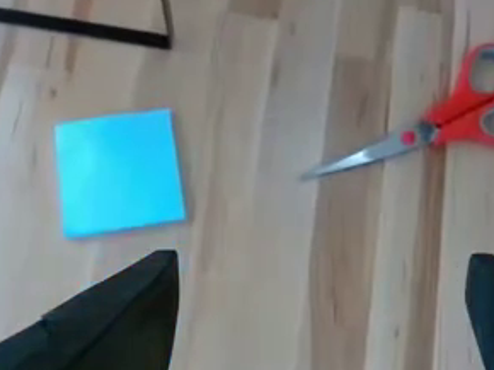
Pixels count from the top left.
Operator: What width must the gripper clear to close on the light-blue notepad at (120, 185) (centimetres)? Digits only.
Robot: 8
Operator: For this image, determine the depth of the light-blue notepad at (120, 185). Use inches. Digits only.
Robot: 14
